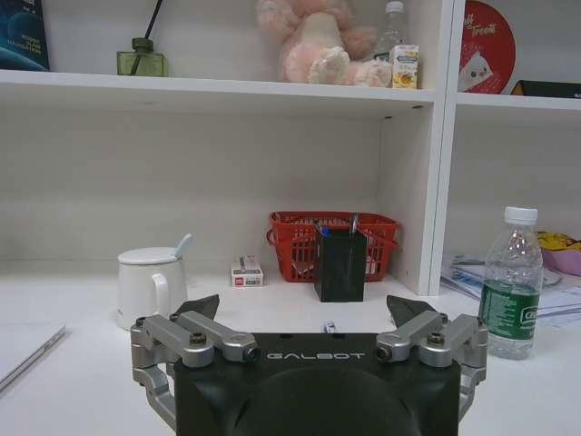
[request] In terms of distance to the camera, which is greater: the white mug at (150, 286) or the red basket at (298, 253)?
[reply] red basket
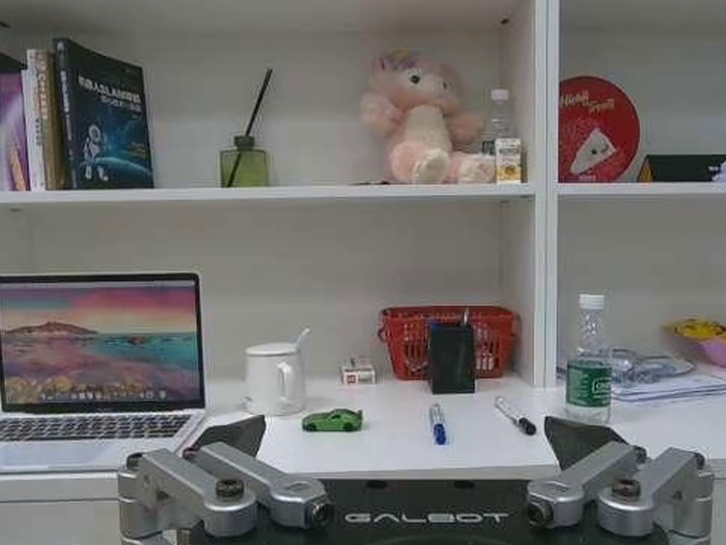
[request] In terms of distance to the camera, which is greater: the blue pen at (437, 426) or the spot at (561, 26)?
[reply] spot at (561, 26)
